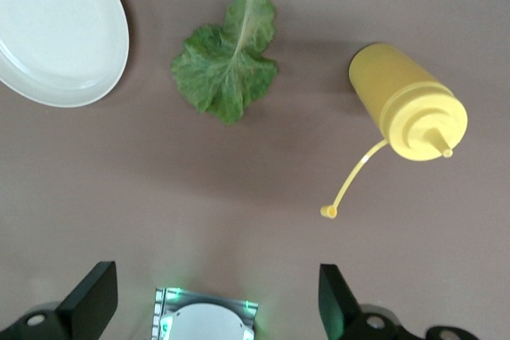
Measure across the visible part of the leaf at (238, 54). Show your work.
Physical size ≈ 14.5 cm
Opposite edges: (189, 102), (273, 21)
Apparent size = √((273 − 189)² + (102 − 21)²) = 117 px
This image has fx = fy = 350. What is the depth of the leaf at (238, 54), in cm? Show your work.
Depth = focal length × physical size ÷ apparent size = 350 × 14.5 ÷ 117 = 43.4 cm
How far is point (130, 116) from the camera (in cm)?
47.2
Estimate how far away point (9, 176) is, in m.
0.54
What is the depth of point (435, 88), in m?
0.28
